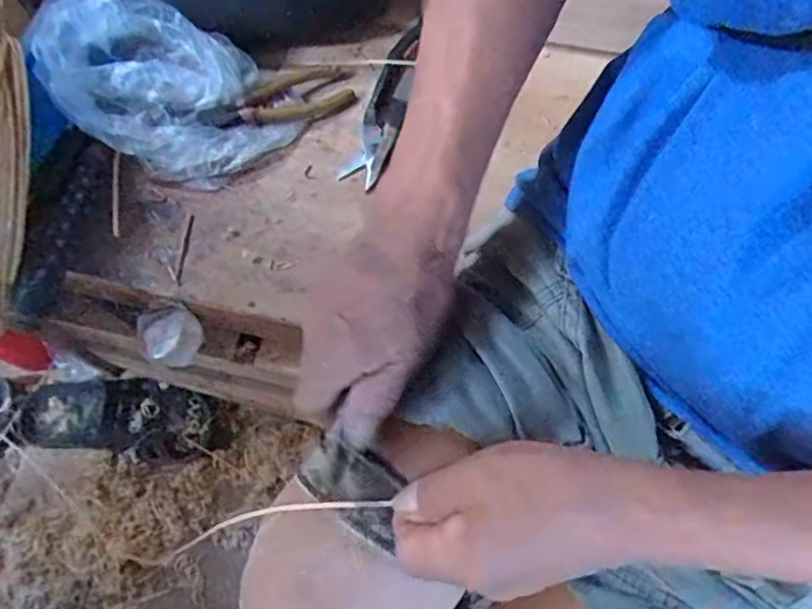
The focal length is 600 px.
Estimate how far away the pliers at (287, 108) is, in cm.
59.3
